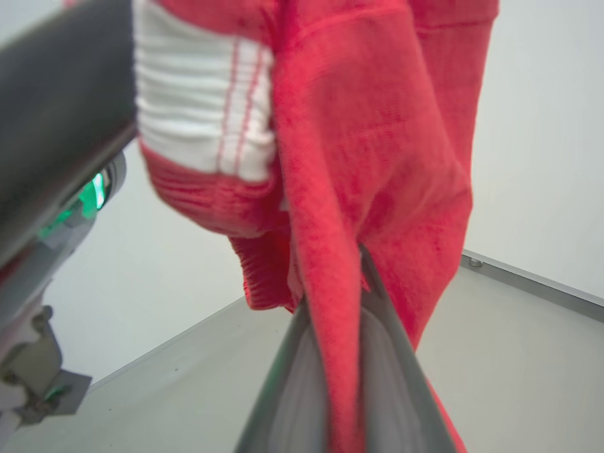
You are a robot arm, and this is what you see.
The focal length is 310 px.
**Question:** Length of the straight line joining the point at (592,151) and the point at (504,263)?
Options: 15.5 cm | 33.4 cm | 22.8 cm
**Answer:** 33.4 cm

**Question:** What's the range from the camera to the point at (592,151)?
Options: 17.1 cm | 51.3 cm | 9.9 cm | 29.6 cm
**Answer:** 51.3 cm

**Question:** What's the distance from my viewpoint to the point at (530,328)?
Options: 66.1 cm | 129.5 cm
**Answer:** 66.1 cm

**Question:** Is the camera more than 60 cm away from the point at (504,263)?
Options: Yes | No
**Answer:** Yes

